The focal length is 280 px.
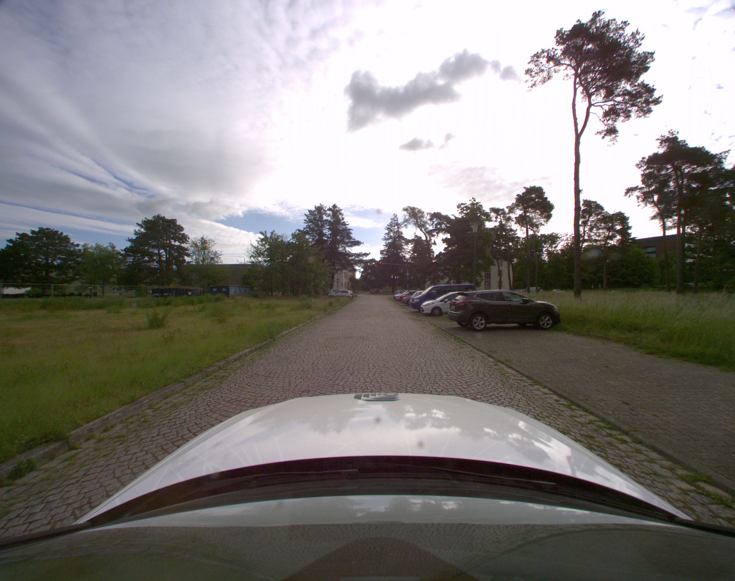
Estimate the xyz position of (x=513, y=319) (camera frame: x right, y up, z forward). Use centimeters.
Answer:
(542, -115, 1062)

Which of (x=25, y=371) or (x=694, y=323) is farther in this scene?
(x=694, y=323)

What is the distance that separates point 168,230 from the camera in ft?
205

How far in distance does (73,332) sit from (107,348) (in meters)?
5.07

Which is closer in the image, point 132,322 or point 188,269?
point 132,322

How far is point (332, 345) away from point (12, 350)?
26.4ft

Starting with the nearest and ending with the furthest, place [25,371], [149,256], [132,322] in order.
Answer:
[25,371]
[132,322]
[149,256]

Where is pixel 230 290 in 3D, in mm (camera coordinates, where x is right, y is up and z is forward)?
(-17784, -176, 34468)

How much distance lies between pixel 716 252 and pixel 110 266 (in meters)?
152

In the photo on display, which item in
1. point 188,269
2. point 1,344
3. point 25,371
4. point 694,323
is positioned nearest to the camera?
point 25,371

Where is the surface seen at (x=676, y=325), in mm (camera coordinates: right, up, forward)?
(8123, -963, 7364)

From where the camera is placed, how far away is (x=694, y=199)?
31.0 meters

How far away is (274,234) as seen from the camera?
130ft

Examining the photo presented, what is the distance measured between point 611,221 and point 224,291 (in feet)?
238

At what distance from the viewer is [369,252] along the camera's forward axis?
64.6m

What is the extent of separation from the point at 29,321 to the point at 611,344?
23.2 meters

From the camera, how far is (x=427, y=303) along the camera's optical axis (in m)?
17.3

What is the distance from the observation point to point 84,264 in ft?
216

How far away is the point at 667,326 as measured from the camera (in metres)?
7.59

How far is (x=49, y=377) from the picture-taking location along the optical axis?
459cm

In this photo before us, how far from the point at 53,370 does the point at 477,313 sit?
36.9 ft

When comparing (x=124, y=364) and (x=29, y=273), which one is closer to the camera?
(x=124, y=364)

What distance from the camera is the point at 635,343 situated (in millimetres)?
7545
